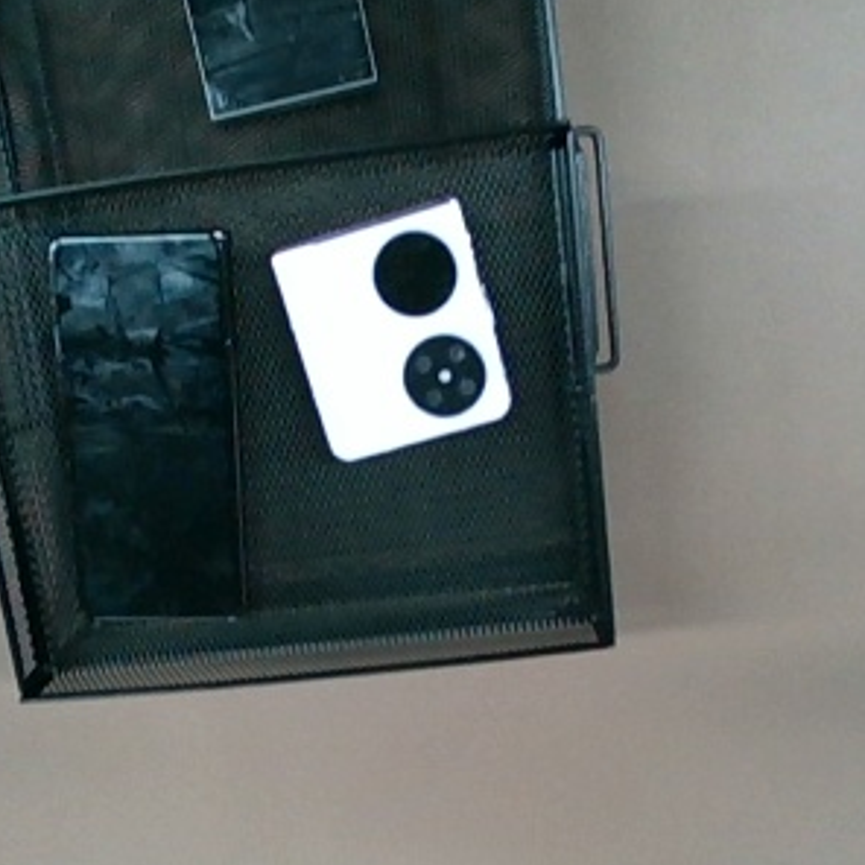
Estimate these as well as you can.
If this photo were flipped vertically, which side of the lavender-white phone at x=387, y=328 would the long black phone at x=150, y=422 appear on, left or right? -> left
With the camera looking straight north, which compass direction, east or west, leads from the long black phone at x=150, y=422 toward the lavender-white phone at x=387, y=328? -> east
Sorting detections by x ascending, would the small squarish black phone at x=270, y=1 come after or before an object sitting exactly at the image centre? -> before
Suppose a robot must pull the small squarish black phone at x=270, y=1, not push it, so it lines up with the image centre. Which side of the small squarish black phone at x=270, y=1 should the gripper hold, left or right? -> right
